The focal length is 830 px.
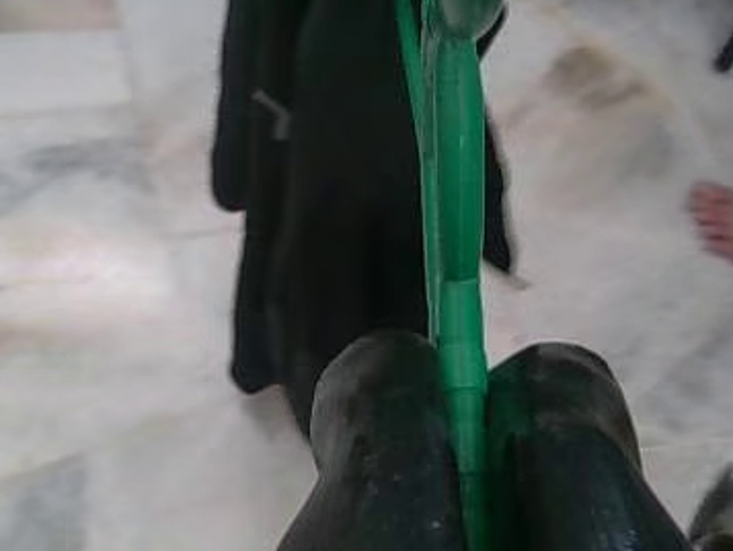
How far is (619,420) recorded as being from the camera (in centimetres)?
8.1

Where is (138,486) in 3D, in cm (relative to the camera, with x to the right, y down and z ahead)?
(-20.9, 19.3, 74.8)

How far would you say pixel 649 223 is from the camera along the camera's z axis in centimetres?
91.0

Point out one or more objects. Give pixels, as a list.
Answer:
- green hanger [444,165]

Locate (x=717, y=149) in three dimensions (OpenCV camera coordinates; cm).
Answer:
(40.3, -14.4, 95.2)

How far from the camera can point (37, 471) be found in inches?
29.46

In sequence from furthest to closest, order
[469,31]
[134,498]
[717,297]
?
[717,297] > [134,498] > [469,31]

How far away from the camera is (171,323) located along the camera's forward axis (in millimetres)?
822

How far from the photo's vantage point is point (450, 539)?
0.062 metres

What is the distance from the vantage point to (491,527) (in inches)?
2.86

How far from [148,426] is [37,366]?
0.124m

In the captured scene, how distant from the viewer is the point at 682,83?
3.239 feet

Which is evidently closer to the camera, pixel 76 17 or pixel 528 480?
pixel 528 480

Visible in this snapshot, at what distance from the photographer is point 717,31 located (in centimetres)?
102.2

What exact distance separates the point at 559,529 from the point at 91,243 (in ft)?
2.785

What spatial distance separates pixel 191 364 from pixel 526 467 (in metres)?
0.761

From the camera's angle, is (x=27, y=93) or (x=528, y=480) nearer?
(x=528, y=480)

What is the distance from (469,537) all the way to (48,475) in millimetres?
756
